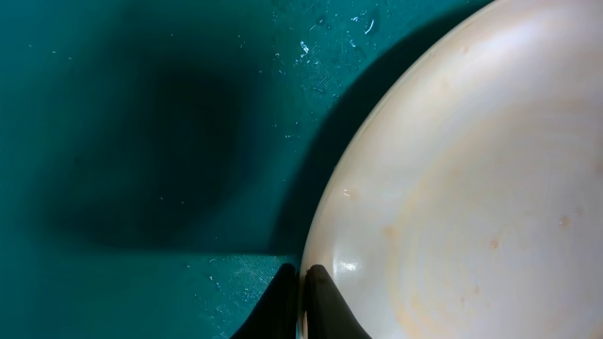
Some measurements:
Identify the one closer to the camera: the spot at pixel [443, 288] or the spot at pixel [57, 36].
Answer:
the spot at pixel [57, 36]
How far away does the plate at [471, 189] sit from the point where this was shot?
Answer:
10.8 centimetres
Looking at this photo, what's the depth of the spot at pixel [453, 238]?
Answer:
11.2 centimetres
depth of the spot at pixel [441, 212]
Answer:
10.8 centimetres
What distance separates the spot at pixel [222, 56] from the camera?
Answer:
8.4 centimetres
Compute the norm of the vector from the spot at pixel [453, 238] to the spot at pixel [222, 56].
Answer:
10.0 centimetres
